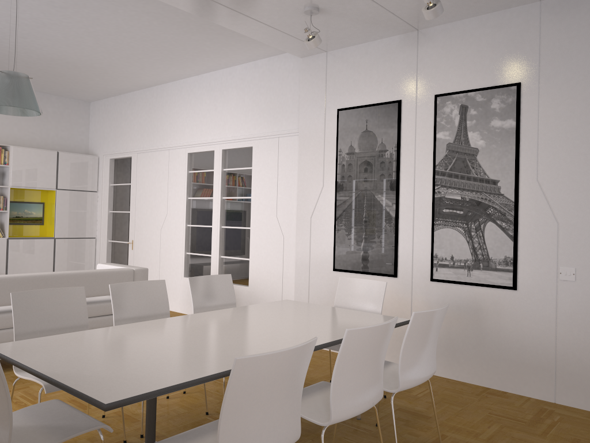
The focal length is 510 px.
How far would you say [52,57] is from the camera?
681 cm

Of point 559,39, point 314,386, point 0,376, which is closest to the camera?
point 0,376

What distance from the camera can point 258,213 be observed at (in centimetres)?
659

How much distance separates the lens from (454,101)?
187 inches

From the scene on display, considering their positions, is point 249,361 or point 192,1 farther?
point 192,1

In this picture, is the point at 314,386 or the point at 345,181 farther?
the point at 345,181

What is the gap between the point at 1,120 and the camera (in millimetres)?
8343

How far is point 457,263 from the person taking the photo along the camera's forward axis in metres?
4.68

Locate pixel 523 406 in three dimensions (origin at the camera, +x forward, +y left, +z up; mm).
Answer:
(4032, -1803, -1547)

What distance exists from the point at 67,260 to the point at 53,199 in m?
1.06

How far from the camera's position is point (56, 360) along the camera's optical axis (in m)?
2.45

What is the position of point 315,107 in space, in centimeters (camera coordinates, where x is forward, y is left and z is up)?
(584, -23, 118)

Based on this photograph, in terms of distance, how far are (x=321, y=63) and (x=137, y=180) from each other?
4.06 meters

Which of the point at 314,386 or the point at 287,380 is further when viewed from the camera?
the point at 314,386

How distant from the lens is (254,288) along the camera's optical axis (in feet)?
21.7

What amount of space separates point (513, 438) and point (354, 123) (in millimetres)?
3301

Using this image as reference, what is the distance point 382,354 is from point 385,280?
2.52 m

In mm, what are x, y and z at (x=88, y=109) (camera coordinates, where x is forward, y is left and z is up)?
(9476, 3832, 1870)

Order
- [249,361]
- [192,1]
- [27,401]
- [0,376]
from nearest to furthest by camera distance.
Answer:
[249,361] → [0,376] → [27,401] → [192,1]

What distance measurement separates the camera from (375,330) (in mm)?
2494

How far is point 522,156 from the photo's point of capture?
172 inches

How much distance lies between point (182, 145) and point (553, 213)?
520cm

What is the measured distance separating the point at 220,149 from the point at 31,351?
15.7 feet
